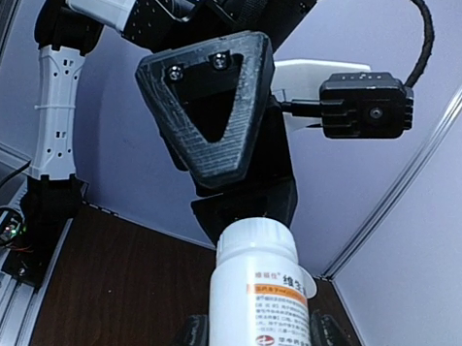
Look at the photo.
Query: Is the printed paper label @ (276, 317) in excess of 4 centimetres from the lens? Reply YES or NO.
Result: YES.
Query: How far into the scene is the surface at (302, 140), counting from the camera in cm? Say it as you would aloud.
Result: Seventy-two centimetres.
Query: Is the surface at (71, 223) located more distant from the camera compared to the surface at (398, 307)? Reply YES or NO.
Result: NO.
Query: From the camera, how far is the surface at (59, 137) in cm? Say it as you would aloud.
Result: Forty-three centimetres.
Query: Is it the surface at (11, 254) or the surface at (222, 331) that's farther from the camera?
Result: The surface at (11, 254).
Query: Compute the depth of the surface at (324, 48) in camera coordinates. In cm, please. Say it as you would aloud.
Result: Sixty-two centimetres.
